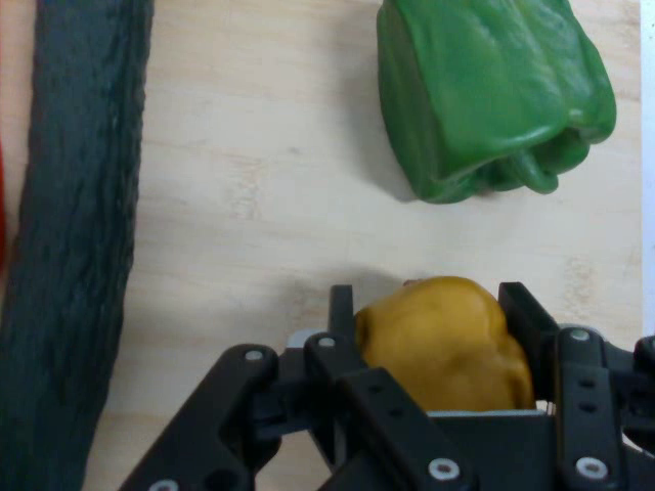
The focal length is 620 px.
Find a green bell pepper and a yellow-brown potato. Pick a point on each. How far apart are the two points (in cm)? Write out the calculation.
Green bell pepper: at (492, 98), depth ≈ 19.5 cm
Yellow-brown potato: at (439, 342), depth ≈ 16.7 cm
Difference across the image ≈ 7.5 cm
Depth difference = 19.5 − 16.7 = 2.8 cm
Total distance = √(difference across the image² + depth difference²) = √(7.5² + 2.8²) = 8.0 cm
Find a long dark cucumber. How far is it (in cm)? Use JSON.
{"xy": [68, 246], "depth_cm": 18.6}
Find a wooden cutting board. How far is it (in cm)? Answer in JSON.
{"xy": [256, 205], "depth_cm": 23.5}
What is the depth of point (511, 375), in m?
0.158
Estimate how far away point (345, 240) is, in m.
0.239
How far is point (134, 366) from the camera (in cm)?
21.7
